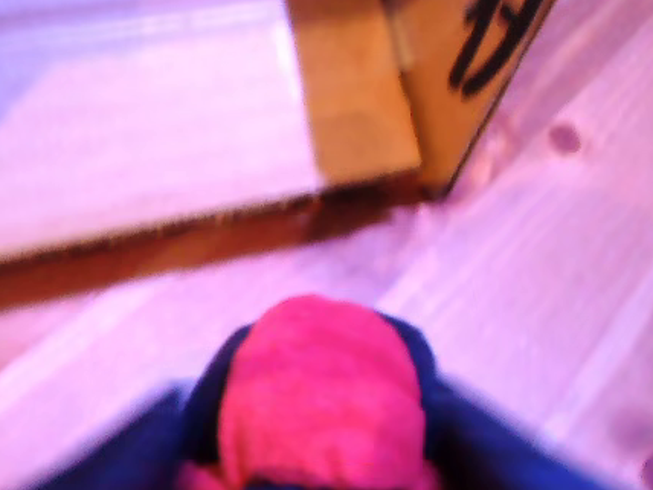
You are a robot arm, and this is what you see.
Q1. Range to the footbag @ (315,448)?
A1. I'd estimate 9.1 centimeters.

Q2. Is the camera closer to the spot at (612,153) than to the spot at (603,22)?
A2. Yes

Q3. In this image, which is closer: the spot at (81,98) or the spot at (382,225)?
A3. Should be the spot at (81,98).

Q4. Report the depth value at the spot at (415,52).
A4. 17.8 centimeters or so.

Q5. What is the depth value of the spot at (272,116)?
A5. About 16.9 centimeters from the camera.

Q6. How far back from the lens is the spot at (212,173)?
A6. I'd say 16.2 centimeters.

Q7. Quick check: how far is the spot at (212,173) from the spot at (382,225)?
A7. Close to 4.8 centimeters.

